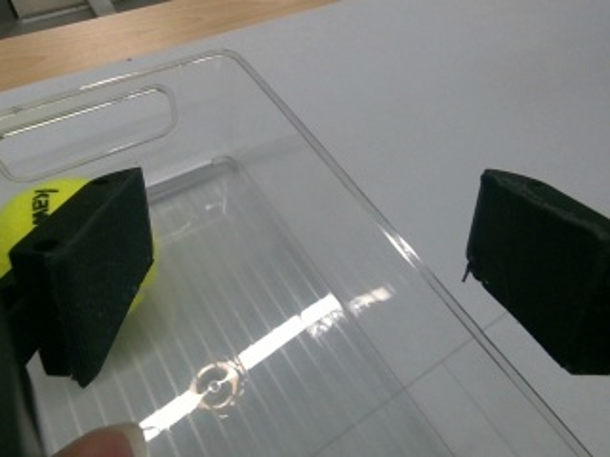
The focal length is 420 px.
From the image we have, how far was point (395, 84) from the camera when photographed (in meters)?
0.330

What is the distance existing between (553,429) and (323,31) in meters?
0.336

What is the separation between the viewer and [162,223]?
0.229 m

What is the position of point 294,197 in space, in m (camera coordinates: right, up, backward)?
(-0.007, 0.019, -0.246)

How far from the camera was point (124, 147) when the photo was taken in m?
0.257

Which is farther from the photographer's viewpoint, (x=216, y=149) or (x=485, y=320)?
(x=216, y=149)

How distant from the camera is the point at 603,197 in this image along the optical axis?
0.291m

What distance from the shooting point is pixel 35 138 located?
9.57 inches

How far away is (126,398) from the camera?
0.174 m

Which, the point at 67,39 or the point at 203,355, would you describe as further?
the point at 67,39

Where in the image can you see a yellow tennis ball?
(23,223)

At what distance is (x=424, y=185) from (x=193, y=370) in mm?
180

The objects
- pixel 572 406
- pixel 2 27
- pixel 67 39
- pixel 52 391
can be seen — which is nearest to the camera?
pixel 52 391

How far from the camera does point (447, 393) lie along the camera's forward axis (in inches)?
7.74

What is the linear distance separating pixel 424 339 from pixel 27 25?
1795 millimetres

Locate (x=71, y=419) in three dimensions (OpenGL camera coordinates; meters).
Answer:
(-0.097, -0.080, -0.166)

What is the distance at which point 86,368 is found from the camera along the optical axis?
0.073 m

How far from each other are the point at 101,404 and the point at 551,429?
0.168 metres
